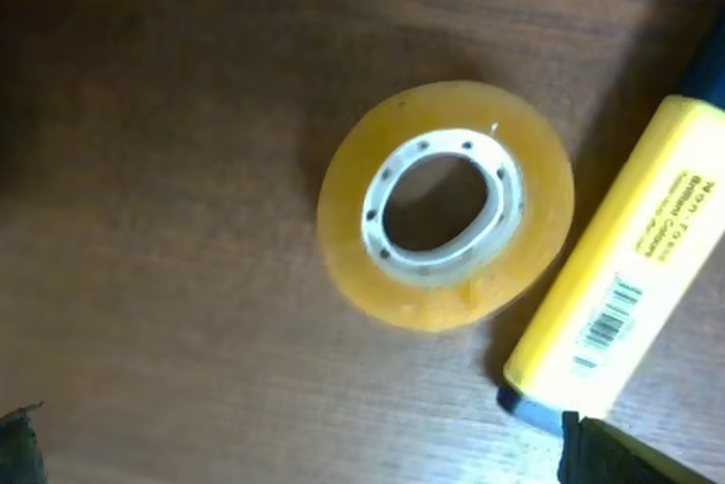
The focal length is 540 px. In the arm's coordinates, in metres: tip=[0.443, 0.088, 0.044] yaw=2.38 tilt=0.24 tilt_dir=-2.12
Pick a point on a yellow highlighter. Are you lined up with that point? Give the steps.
Yellow highlighter: pixel (717, 130)
Going straight down, the gripper lands at: (316, 336)
Error right in the image ~ 0.085 m
Error up in the image ~ 0.055 m
Image right, in the arm's axes = (cos(yaw), sin(yaw)) = (cos(2.38), sin(2.38)) = (-0.724, 0.690)
Image up, in the arm's axes = (-sin(yaw), cos(yaw)) = (-0.690, -0.724)
Move = error right * image right + error up * image up = 0.085 * (-0.724, 0.690) + 0.055 * (-0.690, -0.724) = (-0.099, 0.019) m
New position = tip + move = (0.443, 0.088) + (-0.099, 0.019) = (0.344, 0.107) m
Length of the move = sqrt((-0.099)**2 + 0.019**2) = 0.101 m
Lined up (within 0.02 m)? 0.101 >= 0.02, so no
